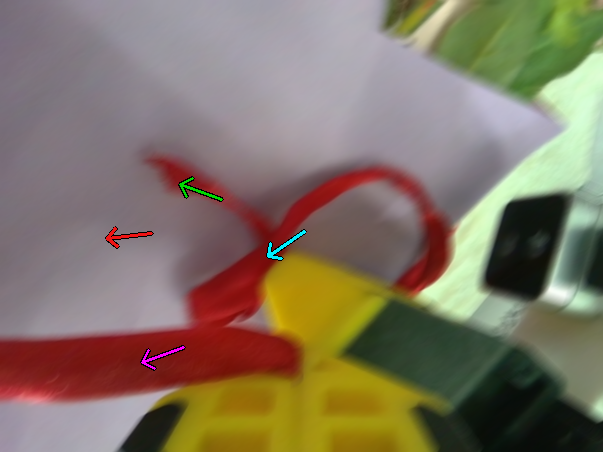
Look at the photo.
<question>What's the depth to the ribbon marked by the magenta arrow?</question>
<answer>approximately 68 millimetres</answer>
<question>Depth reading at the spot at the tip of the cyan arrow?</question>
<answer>approximately 148 millimetres</answer>
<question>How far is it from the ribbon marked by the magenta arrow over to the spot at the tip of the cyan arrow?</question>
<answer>approximately 83 millimetres</answer>
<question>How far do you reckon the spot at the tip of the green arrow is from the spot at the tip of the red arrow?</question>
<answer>approximately 35 millimetres</answer>
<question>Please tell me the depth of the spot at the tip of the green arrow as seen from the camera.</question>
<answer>approximately 137 millimetres</answer>
